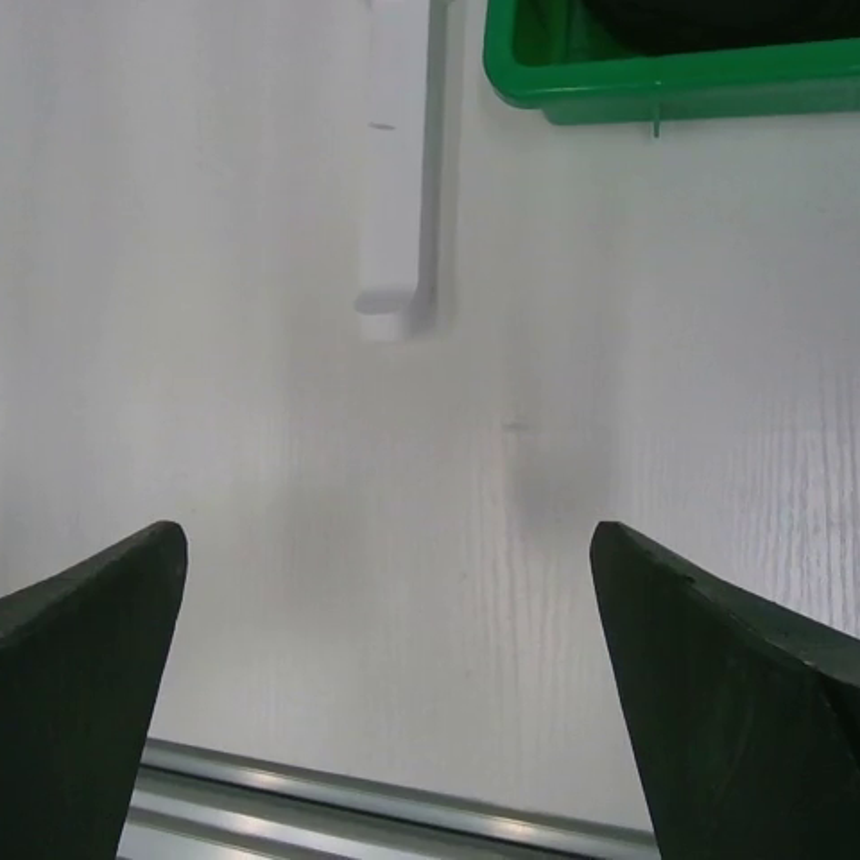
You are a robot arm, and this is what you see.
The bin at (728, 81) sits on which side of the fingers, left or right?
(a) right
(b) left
a
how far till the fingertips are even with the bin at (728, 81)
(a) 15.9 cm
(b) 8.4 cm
a
